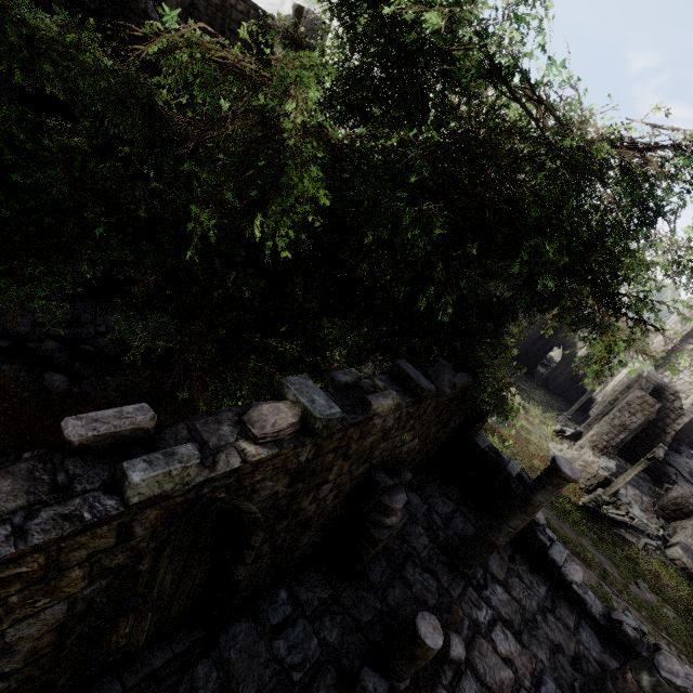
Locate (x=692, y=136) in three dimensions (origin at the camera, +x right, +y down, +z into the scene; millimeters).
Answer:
(3317, -2009, 3322)

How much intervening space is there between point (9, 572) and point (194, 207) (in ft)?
10.8

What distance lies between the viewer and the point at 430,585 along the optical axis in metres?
8.29

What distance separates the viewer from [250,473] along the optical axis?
3508 mm

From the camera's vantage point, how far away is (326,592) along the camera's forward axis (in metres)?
7.13

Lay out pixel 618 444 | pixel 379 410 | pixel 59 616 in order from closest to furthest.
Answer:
pixel 59 616, pixel 379 410, pixel 618 444

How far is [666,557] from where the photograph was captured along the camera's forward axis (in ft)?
55.6

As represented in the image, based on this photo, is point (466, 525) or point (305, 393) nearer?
point (305, 393)

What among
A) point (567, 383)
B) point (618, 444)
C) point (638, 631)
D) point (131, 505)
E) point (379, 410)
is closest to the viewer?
point (131, 505)

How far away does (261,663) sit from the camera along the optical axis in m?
5.72

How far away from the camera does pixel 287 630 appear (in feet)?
20.6

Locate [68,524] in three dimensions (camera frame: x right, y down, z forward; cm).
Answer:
(-183, 117, 228)

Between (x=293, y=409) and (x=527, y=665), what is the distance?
28.6ft

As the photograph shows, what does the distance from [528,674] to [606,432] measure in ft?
63.2

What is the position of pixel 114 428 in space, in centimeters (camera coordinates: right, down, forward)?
(-183, 64, 273)

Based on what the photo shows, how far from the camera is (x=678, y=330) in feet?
100

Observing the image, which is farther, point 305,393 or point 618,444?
point 618,444

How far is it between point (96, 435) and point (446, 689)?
8.06m

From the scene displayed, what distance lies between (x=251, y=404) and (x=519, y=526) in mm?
7407

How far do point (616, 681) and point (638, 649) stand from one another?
291cm

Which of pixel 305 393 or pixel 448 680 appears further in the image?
pixel 448 680

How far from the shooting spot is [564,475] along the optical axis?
723cm

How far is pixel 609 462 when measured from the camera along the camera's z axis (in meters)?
18.4
